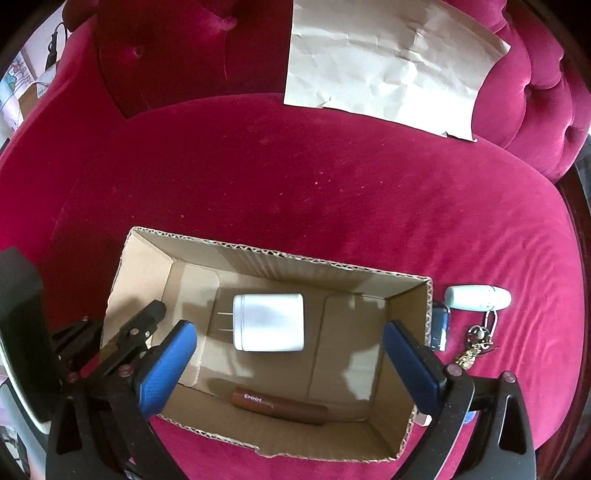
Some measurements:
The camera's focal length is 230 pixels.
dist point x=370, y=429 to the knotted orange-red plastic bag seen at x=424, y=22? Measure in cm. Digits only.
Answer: Not in this picture.
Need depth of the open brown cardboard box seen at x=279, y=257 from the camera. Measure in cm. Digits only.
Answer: 12.5
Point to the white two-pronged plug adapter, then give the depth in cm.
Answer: x=269, y=326, 14.9 centimeters
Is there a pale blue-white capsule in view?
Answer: Yep.
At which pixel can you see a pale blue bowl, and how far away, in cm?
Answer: Not in frame.
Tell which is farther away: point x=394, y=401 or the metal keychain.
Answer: metal keychain
